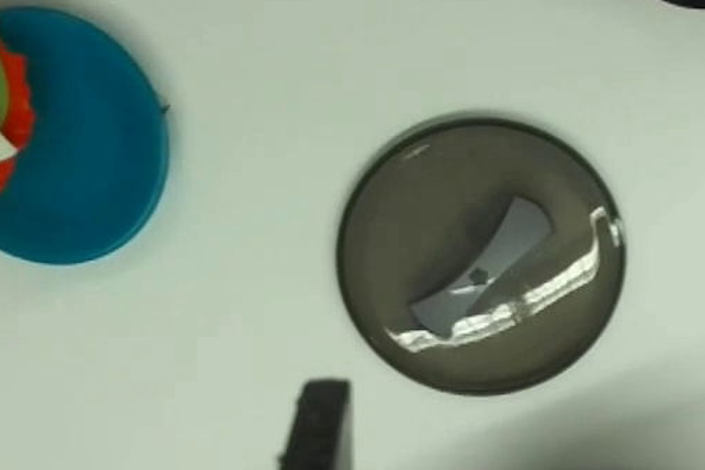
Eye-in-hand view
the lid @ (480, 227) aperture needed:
11.3 centimetres.
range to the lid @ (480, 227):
40.2 centimetres.
